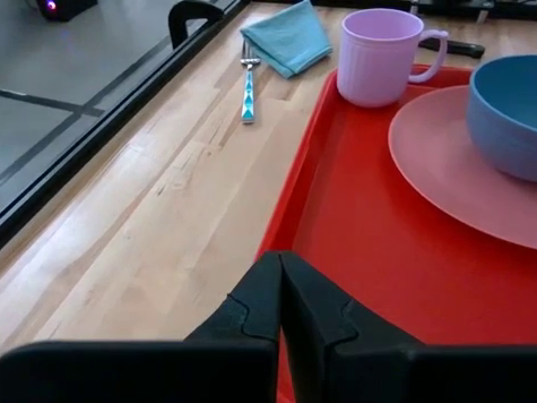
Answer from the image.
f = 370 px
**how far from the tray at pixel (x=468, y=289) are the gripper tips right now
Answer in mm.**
245 mm

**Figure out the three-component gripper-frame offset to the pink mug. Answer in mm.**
Right 132 mm, up 52 mm, forward 349 mm

